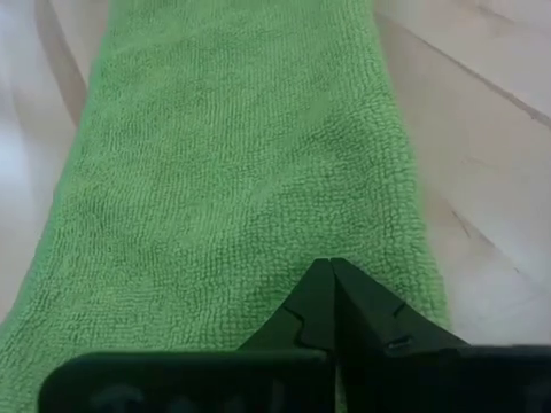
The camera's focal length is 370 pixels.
The surface at [514, 248] further away than the surface at [170, 317]? Answer in JSON.
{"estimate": false}
How distant is the surface at [113, 343] from the surface at [441, 49] in millimeters? A rough figure will do. Answer in JSON.
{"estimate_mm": 152}
What's the length of the vector from the surface at [483, 192] to the surface at [357, 157] in millimeters? A rough figure will do. Answer in JSON.
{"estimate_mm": 38}
